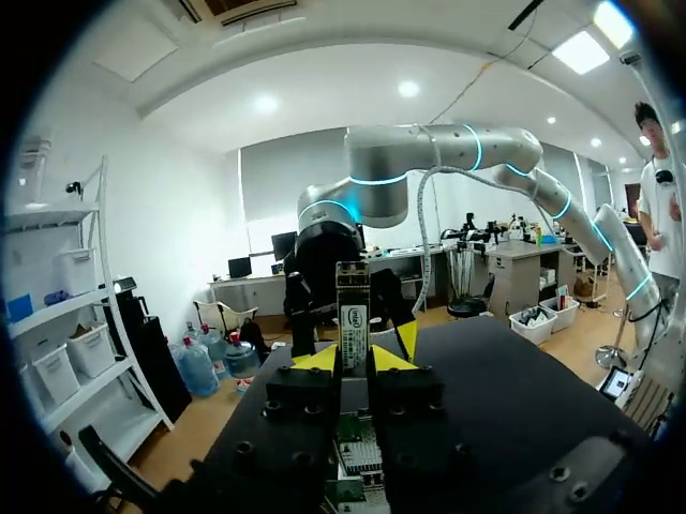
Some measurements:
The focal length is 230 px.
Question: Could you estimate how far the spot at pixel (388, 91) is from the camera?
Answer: 76.5 inches

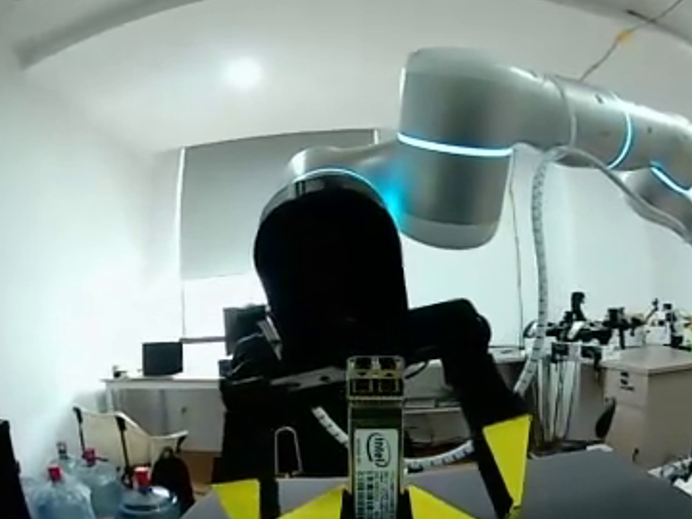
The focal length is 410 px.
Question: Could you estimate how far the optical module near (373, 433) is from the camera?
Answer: 3.6 inches

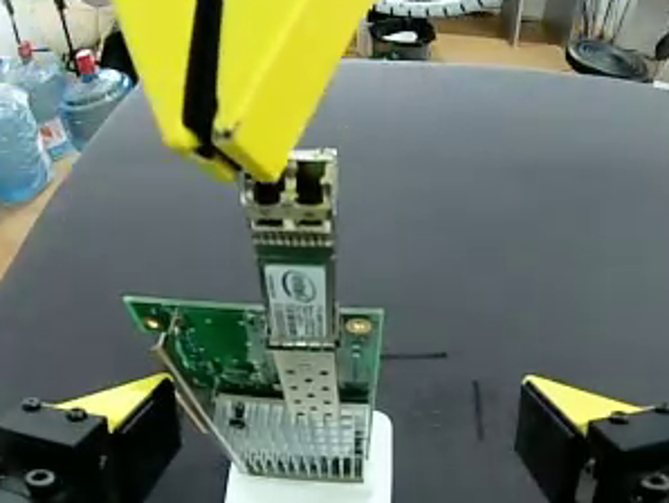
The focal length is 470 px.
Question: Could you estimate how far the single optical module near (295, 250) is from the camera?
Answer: 3.9 inches

